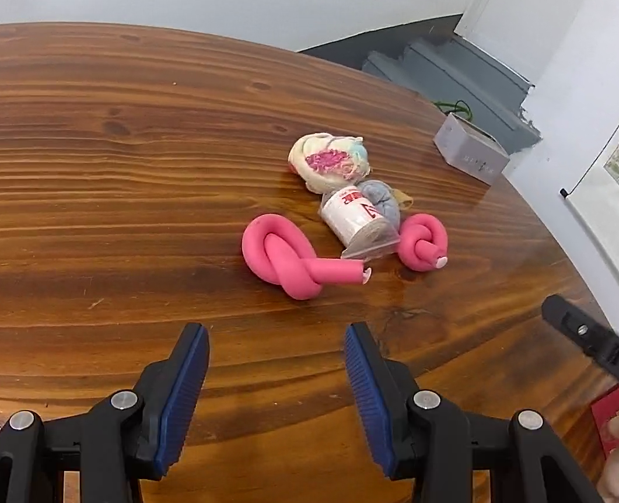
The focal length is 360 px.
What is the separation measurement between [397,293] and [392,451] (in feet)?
0.682

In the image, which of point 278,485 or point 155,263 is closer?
point 278,485

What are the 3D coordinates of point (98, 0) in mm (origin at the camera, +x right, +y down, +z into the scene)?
(-939, -1152, 1134)

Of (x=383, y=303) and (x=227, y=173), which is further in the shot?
(x=227, y=173)

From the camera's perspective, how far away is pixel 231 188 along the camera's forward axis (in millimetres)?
273

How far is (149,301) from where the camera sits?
0.602 ft

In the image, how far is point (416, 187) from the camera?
408mm

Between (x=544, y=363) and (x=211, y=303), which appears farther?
(x=544, y=363)

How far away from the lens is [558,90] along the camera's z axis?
1199 millimetres

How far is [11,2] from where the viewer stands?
0.918m

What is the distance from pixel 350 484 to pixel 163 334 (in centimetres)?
12.7

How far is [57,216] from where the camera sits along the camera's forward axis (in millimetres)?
189

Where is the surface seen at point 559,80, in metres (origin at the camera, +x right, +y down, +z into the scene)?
(1.147, -0.738, 1.188)

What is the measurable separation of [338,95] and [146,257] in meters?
0.428

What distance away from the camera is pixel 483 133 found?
1.760 feet

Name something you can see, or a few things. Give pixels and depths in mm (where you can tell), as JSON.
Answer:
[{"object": "smaller pink foam knot", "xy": [425, 244], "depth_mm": 276}, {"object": "knotted pink foam tube", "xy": [289, 259], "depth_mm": 212}, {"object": "clear bag", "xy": [357, 223]}, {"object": "pastel swirled soft ball", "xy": [328, 163], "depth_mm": 285}, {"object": "glossy brown wooden table", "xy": [37, 201], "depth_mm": 188}]

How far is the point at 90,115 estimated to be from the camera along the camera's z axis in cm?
26.5

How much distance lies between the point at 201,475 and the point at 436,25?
7.461 ft
